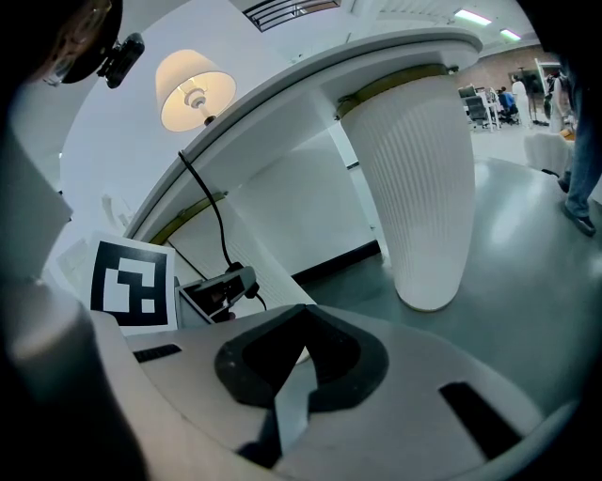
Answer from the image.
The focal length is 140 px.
(1) Give me the range from the camera to the point at 411,239.
Solution: 30.0cm
(2) what is distance of the point at 324,166 to the camera
Solution: 60.9cm
(3) Depth comparison between the point at 283,165 and the point at 242,281: which is farther?
Solution: The point at 283,165
(4) What distance separates the point at 218,133 from the camera?
Solution: 13.0cm
(5) Find the depth of the point at 332,238.
Solution: 78.9cm
(6) Compute the depth of the point at 209,135 in camera coordinates.
Solution: 12.3cm
